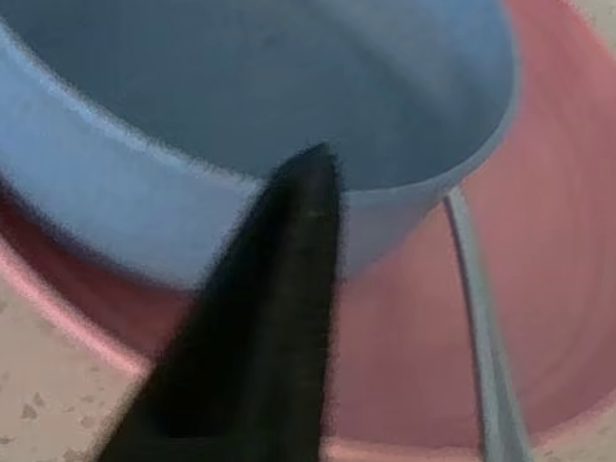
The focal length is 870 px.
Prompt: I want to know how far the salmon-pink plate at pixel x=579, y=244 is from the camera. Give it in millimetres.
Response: 231

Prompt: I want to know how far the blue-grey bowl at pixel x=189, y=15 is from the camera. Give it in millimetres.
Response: 232

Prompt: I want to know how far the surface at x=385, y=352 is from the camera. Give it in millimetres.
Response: 197

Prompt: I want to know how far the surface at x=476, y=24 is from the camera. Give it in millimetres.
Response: 219

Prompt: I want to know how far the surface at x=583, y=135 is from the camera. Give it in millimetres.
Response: 251

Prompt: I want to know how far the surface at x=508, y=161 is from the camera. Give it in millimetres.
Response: 247

